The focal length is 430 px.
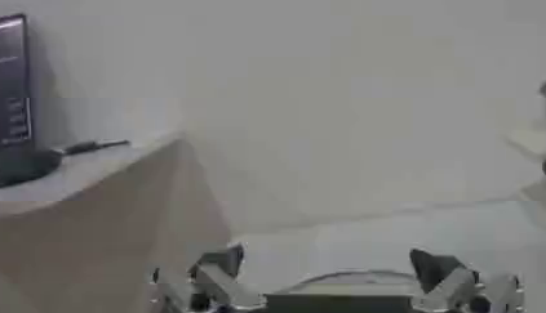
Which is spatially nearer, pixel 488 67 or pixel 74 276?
pixel 488 67

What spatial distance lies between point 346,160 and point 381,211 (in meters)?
0.111

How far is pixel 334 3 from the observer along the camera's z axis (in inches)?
25.84

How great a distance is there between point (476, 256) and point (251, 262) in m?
0.338

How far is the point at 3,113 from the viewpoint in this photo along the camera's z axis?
0.774 m

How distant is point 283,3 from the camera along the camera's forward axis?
67.5 cm

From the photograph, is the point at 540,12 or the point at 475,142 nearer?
the point at 540,12

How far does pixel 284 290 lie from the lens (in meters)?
0.579

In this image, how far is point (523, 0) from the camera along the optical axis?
59.0 centimetres

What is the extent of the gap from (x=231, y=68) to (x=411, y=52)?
0.295 metres

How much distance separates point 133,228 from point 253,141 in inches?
12.22

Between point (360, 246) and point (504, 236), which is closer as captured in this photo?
point (504, 236)

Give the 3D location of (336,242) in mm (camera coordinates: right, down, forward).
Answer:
(102, 138, 676)

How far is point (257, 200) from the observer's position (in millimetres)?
784

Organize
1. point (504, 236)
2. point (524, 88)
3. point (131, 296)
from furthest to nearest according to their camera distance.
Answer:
point (131, 296) → point (524, 88) → point (504, 236)

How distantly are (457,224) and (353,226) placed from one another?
0.170m

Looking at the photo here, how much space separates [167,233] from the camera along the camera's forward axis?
847mm

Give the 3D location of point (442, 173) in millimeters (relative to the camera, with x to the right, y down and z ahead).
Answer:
(283, 28, 691)

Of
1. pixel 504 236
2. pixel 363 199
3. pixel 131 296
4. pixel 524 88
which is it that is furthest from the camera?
pixel 131 296

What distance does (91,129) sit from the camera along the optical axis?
32.12 inches

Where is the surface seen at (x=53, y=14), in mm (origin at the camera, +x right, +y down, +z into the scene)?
(-381, -248, 768)

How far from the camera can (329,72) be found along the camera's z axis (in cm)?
68.9

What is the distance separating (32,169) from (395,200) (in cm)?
53.7
